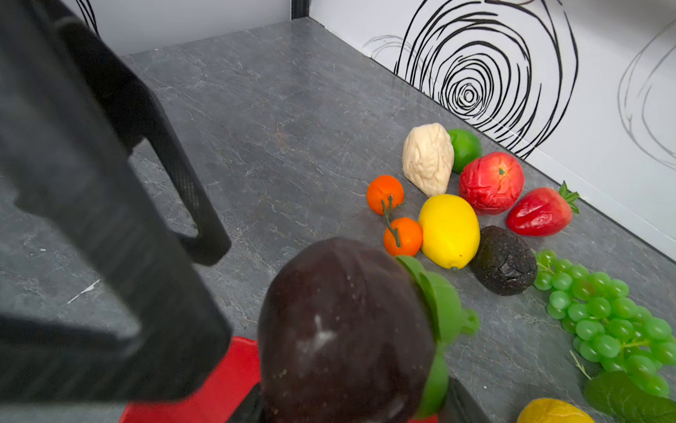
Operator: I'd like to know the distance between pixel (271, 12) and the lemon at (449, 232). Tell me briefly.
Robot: approx 24.7 inches
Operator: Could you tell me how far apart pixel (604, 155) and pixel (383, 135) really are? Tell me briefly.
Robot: About 13.3 inches apart.
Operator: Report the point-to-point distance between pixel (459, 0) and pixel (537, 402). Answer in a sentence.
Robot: That's roughly 21.6 inches.
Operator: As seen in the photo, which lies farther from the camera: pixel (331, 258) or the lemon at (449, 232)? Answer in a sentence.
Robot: My answer is the lemon at (449, 232).
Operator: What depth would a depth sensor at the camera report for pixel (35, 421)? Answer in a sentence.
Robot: I'd say 8.0 inches.
